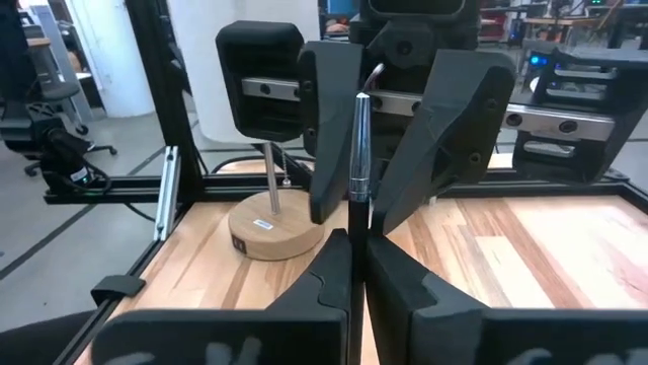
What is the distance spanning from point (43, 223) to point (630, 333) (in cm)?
284.2

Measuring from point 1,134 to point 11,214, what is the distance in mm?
2408

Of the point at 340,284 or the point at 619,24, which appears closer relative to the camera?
the point at 340,284

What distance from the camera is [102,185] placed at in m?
0.614

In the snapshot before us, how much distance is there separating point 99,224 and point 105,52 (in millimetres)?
2415

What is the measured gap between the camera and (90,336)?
1.139 feet

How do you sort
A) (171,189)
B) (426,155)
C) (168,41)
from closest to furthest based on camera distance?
1. (426,155)
2. (168,41)
3. (171,189)

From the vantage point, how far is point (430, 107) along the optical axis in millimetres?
135

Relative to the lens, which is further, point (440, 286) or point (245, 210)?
point (245, 210)

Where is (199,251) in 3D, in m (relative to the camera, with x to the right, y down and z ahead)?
(-0.177, 0.096, 0.464)

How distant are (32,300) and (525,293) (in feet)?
6.707

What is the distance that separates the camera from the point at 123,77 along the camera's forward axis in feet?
12.104

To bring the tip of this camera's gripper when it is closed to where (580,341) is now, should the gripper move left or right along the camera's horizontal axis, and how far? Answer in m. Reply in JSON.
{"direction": "right", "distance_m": 0.018}

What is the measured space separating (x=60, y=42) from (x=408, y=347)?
4681 mm

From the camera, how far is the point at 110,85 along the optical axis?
3.708 meters

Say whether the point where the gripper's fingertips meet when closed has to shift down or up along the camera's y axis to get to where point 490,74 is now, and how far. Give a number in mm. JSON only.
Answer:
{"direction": "up", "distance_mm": 63}

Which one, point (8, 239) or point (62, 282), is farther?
point (8, 239)

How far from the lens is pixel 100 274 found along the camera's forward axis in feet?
5.528

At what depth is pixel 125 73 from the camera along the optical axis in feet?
12.054

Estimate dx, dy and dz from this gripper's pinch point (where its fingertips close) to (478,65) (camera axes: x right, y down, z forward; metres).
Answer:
(0.052, -0.067, 0.025)

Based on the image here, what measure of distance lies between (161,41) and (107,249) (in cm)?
181.9

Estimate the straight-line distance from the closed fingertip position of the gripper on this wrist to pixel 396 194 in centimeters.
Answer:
2.6

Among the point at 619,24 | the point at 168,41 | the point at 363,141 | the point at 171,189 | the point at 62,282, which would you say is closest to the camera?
the point at 363,141

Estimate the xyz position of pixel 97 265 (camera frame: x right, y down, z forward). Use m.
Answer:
(-1.223, 0.434, 1.751)

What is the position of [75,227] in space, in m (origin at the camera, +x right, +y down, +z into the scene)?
(-1.596, 0.277, 2.080)

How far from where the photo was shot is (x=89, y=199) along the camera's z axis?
59.5 centimetres

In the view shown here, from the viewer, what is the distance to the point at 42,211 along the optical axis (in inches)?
89.52
